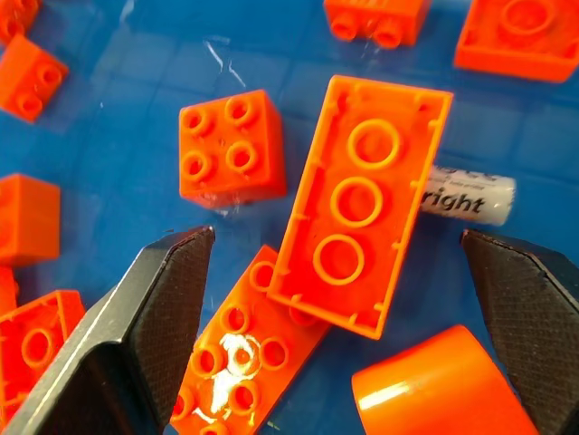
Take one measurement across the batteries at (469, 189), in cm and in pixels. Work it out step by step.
Physical size: about 1.3 cm
Endpoints: (464, 218), (473, 172)
Apparent size = sqrt((473 - 464)^2 + (218 - 172)^2) = 47 px
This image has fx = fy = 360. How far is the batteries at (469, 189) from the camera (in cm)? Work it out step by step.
Distance = focal length * physical size / apparent size = 360 * 1.3 / 47 = 10.0 cm
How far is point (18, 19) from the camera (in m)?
0.181
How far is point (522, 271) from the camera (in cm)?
7.5
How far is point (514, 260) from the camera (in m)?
0.078
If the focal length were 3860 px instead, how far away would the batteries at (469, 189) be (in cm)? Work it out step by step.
Distance = focal length * physical size / apparent size = 3860 * 1.3 / 47 = 106.8 cm
